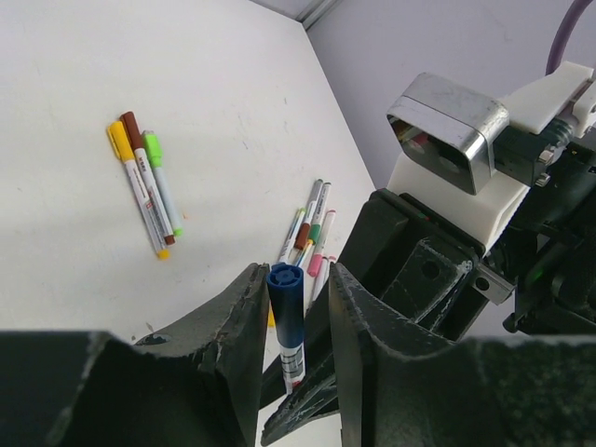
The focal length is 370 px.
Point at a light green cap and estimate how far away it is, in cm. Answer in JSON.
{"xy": [150, 139], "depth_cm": 36.4}
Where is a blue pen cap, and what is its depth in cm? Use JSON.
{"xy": [286, 278], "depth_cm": 12.2}
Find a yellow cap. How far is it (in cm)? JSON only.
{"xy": [116, 132], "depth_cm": 34.6}
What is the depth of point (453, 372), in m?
0.033
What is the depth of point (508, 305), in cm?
61.6
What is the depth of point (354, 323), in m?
0.084
